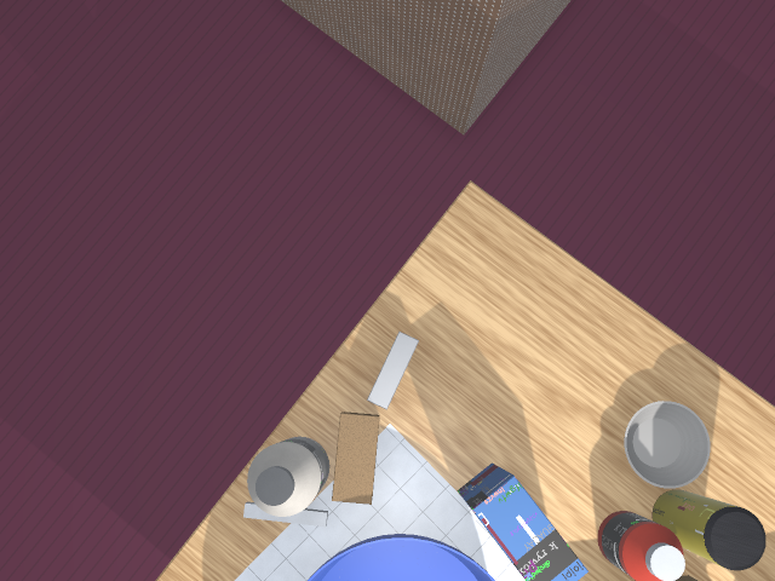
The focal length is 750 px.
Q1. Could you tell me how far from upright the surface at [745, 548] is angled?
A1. 90°

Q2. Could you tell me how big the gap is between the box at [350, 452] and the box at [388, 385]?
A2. 0.8 centimetres

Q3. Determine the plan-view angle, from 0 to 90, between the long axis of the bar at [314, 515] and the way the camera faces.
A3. 84°

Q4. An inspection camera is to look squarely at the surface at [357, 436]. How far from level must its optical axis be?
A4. 90°

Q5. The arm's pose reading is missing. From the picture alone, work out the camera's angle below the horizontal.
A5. 82°

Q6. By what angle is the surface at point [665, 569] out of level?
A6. 0°

